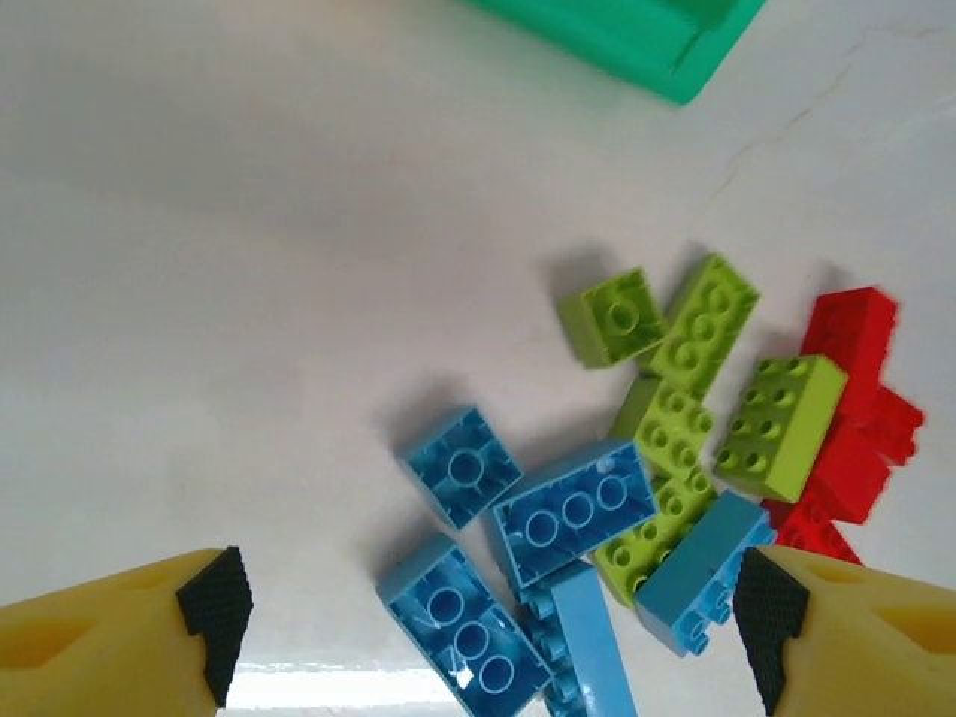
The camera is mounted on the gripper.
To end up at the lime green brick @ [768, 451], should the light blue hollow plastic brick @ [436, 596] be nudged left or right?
Right.
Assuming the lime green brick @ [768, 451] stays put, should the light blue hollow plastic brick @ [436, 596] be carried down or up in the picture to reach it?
Up.
